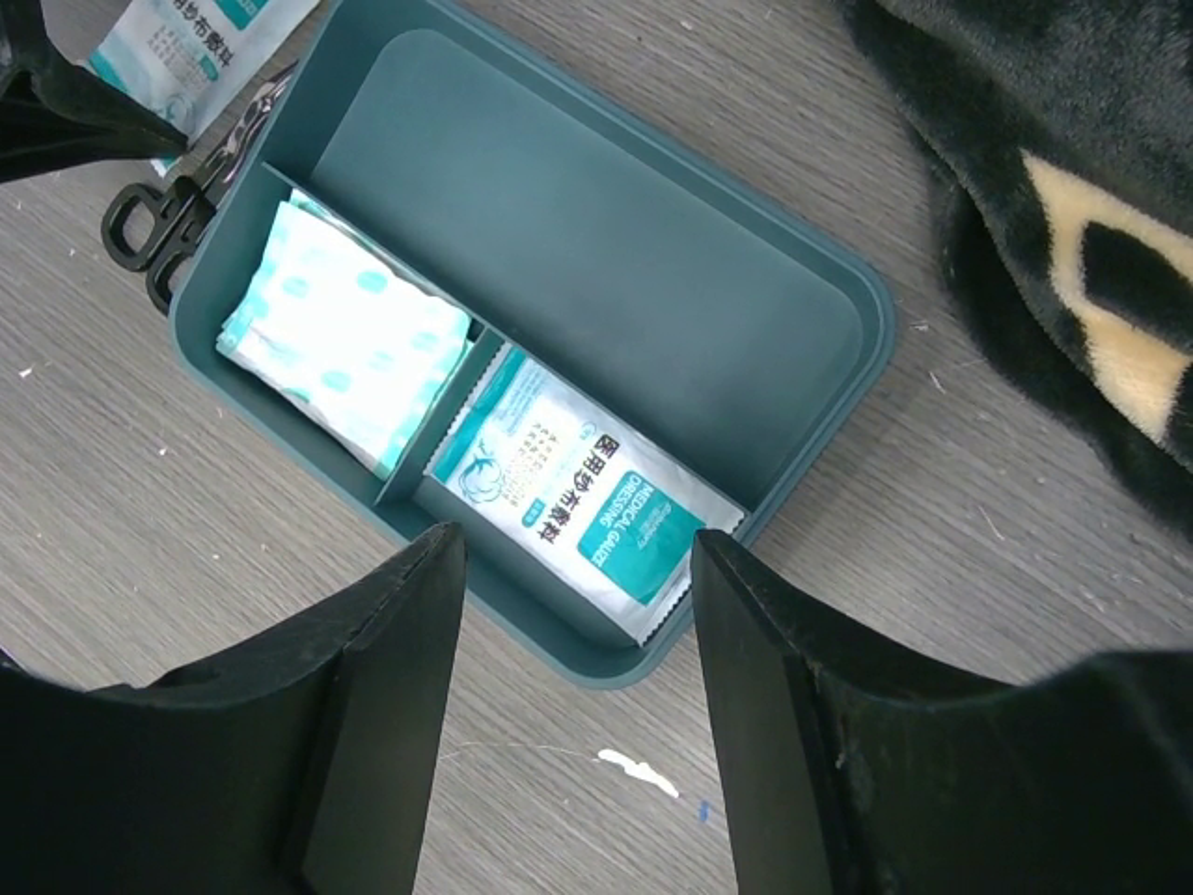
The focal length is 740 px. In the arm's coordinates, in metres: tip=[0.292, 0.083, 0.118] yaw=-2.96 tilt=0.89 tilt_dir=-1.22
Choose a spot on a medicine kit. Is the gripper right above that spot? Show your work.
Medicine kit: at (623, 278)
Spot straight below the gripper: (641, 509)
Gap right in the image ≈ -0.007 m
Gap up in the image ≈ 0.078 m
Image right, in the arm's axes = (cos(yaw), sin(yaw)) = (cos(-2.96), sin(-2.96)) = (-0.984, -0.181)
Image up, in the arm's axes = (-sin(yaw), cos(yaw)) = (0.181, -0.984)
Move = gap right * image right + gap up * image up = -0.007 * (-0.984, -0.181) + 0.078 * (0.181, -0.984) = (0.021, -0.075) m
New position = tip + move = (0.292, 0.083) + (0.021, -0.075) = (0.313, 0.008) m
Distance to move = sqrt(0.021^2 + (-0.075)^2) = 0.078 m
Lined up (within 0.02 m)? 0.078 >= 0.02, so no
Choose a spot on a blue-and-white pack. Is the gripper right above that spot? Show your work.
Blue-and-white pack: at (589, 498)
Spot straight below the gripper: (641, 509)
Gap right in the image ≈ -0.018 m
Gap up in the image ≈ 0.003 m
Image right, in the arm's axes = (cos(yaw), sin(yaw)) = (cos(-2.96), sin(-2.96)) = (-0.984, -0.181)
Image up, in the arm's axes = (-sin(yaw), cos(yaw)) = (0.181, -0.984)
Move = gap right * image right + gap up * image up = -0.018 * (-0.984, -0.181) + 0.003 * (0.181, -0.984) = (0.018, 0.000) m
New position = tip + move = (0.292, 0.083) + (0.018, 0.000) = (0.310, 0.083) m
Distance to move = sqrt(0.018^2 + 0.000^2) = 0.018 m
Lined up (within 0.02 m)? 0.018 < 0.02, so yes
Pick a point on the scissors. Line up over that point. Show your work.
Scissors: at (183, 209)
Spot straight below the gripper: (641, 509)
Gap right in the image ≈ -0.181 m
Gap up in the image ≈ 0.115 m
Image right, in the arm's axes = (cos(yaw), sin(yaw)) = (cos(-2.96), sin(-2.96)) = (-0.984, -0.181)
Image up, in the arm's axes = (-sin(yaw), cos(yaw)) = (0.181, -0.984)
Move = gap right * image right + gap up * image up = -0.181 * (-0.984, -0.181) + 0.115 * (0.181, -0.984) = (0.199, -0.080) m
New position = tip + move = (0.292, 0.083) + (0.199, -0.080) = (0.491, 0.003) m
Distance to move = sqrt(0.199^2 + (-0.080)^2) = 0.214 m
Lined up before the move (within 0.02 m)? 0.214 >= 0.02, so no
